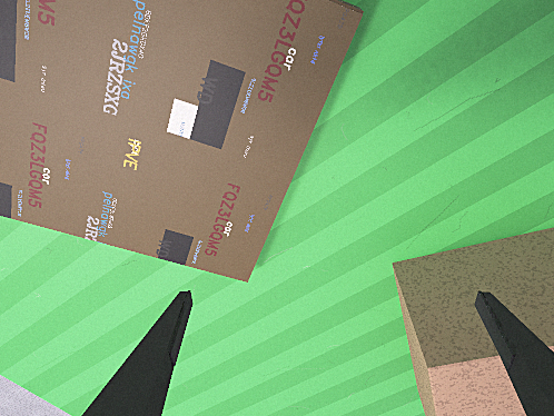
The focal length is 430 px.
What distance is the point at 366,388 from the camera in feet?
1.035

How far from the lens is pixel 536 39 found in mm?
183

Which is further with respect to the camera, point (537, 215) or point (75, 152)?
point (537, 215)

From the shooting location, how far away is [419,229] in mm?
238

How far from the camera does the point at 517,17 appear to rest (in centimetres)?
17.9

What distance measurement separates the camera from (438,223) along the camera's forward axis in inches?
9.26

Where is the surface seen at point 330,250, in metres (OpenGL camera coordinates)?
(0.031, -0.025, -0.246)

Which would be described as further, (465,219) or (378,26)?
(465,219)

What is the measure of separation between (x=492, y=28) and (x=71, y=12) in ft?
0.566

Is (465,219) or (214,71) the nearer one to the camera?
(214,71)

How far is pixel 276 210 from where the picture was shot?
0.217 metres

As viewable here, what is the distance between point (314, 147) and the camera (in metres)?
0.211

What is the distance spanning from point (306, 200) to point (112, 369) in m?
0.195

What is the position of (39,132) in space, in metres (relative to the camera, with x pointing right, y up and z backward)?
(-0.108, 0.034, -0.195)

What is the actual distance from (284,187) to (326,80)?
55 mm

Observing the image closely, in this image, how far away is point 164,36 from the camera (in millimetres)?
172
